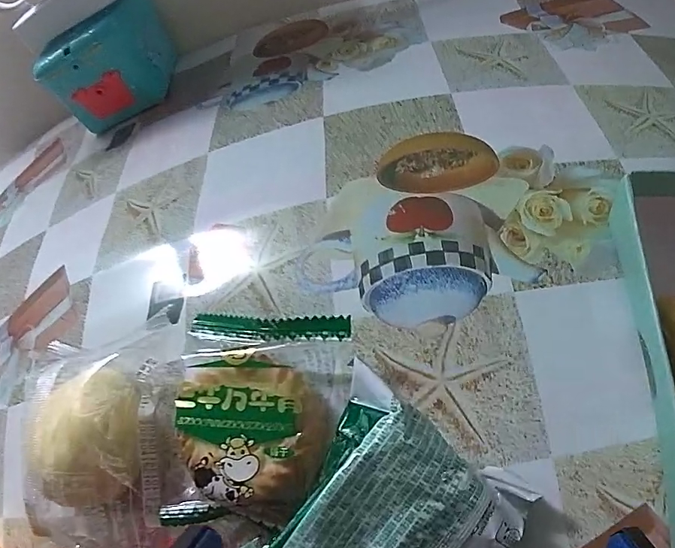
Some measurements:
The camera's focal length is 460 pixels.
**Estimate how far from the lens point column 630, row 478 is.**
11.7 centimeters

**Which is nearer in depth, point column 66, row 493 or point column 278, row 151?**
point column 66, row 493

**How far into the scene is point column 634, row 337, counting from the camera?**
14.1 centimeters

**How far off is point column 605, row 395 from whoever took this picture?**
13.4 centimeters

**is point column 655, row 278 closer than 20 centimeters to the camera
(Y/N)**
Y

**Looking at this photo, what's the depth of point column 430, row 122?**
22.1 centimeters

